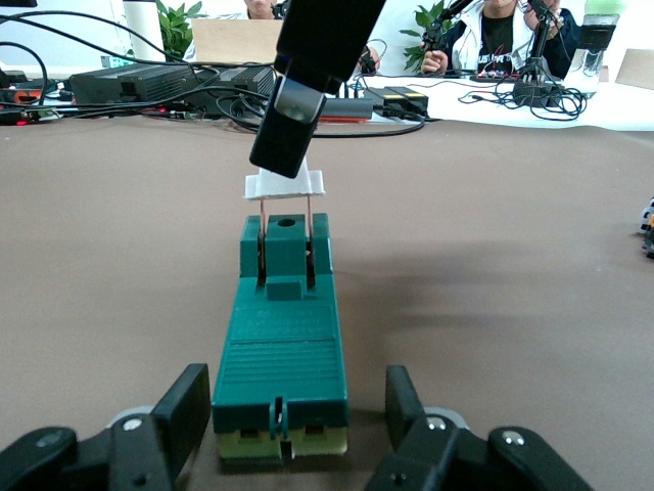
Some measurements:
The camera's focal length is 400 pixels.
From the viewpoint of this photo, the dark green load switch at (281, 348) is 14.4 cm away.
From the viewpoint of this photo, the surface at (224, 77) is 65.1 cm away.
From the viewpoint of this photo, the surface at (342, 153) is 45.7 cm away.
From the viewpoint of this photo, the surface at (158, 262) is 24.9 cm away.
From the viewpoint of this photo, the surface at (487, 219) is 31.1 cm away.
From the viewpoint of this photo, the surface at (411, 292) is 22.6 cm away.
